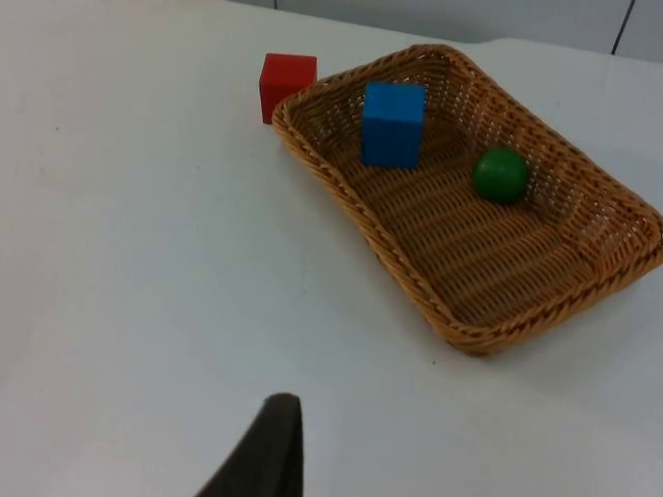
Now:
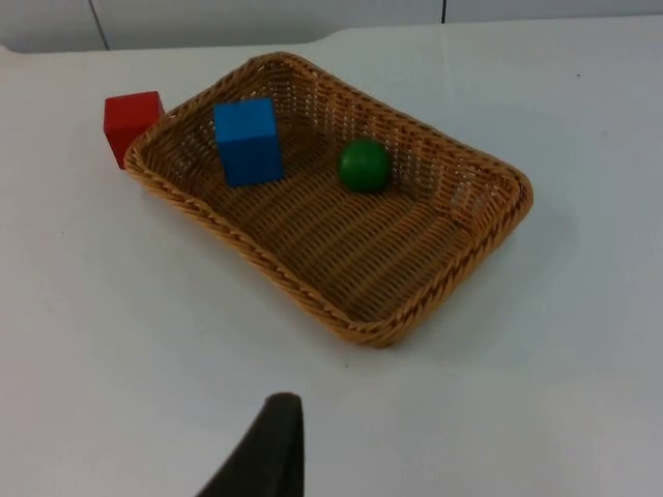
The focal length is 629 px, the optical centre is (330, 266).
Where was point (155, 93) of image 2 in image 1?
[314, 59]
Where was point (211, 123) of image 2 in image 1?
[360, 99]
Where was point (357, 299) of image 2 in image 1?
[461, 302]
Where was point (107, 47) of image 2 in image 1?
[275, 6]
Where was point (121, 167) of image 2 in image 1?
[266, 120]
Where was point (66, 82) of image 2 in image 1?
[232, 31]
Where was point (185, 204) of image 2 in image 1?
[319, 168]
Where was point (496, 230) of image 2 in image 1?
[626, 271]
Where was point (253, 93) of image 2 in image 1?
[406, 79]
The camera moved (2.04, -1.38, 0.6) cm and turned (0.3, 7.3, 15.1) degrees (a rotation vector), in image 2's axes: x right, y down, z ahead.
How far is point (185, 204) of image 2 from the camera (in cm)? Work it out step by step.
In image 1: (319, 168)
Lens distortion: small
Corrected for the turn = (319, 168) rotated by (-0.3, -7.3, -15.1) degrees = (214, 187)
Disparity in x = 214 − 185 = 29 px
Pixels from centre = 214 − 330 = -116 px
Depth = (focal length × move right − pixels from centre × move ahead) / disparity = (629 × 2.04 − (-116) × 0.6) / 29 = (1283.16 − (-69.6)) / 29 = 1352.76 / 29 = 46.6 cm
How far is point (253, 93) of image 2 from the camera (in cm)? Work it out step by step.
In image 1: (406, 79)
Lens distortion: small
Corrected for the turn = (406, 79) rotated by (-0.3, -7.3, -15.1) degrees = (276, 80)
Disparity in x = 276 − 253 = 23 px
Pixels from centre = 276 − 330 = -54 px
Depth = (focal length × move right − pixels from centre × move ahead) / disparity = (629 × 2.04 − (-54) × 0.6) / 23 = (1283.16 − (-32.4)) / 23 = 1315.56 / 23 = 57.2 cm
